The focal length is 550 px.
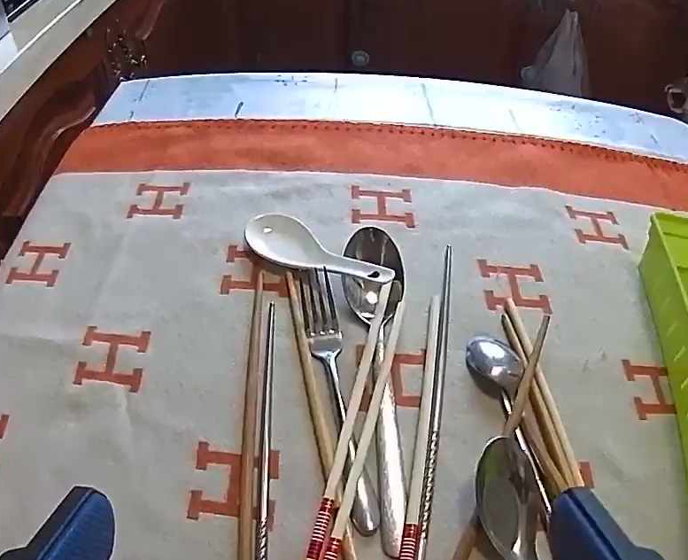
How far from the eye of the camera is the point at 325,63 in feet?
3.54

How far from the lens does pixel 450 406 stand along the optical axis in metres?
0.30

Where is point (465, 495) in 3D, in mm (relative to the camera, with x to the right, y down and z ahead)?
(64, 111, 263)

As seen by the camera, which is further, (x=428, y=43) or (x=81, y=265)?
(x=428, y=43)

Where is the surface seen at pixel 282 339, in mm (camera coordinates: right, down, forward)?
(-39, 38, 342)

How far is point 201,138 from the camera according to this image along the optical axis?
0.52 m

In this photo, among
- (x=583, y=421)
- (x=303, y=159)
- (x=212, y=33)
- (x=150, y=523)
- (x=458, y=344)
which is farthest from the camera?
(x=212, y=33)

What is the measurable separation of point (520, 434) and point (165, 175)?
38.0 centimetres

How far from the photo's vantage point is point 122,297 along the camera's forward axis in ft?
1.23

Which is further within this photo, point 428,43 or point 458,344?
point 428,43

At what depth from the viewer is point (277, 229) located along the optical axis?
0.42 m

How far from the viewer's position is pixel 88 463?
280mm

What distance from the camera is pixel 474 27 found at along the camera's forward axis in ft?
3.30

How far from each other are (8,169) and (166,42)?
18.27 inches

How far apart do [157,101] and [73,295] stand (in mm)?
313

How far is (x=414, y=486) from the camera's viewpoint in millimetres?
264

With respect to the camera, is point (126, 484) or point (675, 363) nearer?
point (126, 484)

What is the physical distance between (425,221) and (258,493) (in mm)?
244

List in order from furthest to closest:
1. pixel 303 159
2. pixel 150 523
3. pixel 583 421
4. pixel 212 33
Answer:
pixel 212 33 → pixel 303 159 → pixel 583 421 → pixel 150 523

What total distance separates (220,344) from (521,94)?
1.517ft

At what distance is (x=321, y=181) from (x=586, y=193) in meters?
0.23

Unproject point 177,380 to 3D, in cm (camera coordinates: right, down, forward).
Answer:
(-10.3, 6.1, 32.2)

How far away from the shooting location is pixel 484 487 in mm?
245
